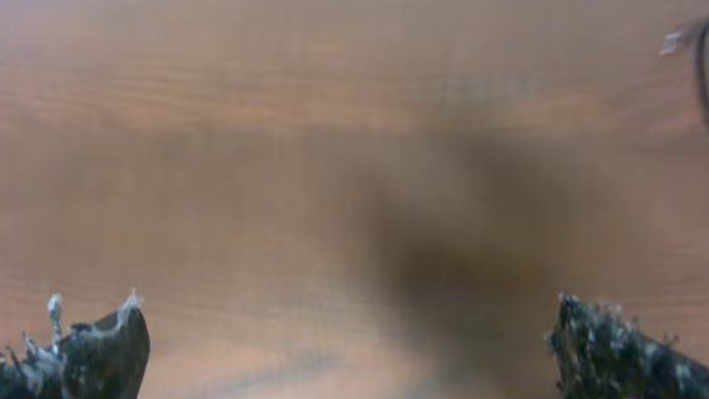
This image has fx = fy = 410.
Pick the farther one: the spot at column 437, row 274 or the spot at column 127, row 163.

the spot at column 127, row 163

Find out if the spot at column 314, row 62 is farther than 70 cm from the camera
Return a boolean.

false

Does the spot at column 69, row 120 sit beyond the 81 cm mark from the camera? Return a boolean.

false

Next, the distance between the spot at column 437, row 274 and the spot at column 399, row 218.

4.9 cm

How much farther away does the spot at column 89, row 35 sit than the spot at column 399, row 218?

11.6 cm

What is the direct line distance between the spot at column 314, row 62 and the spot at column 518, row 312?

27.1 cm

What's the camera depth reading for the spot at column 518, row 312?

26.6 cm

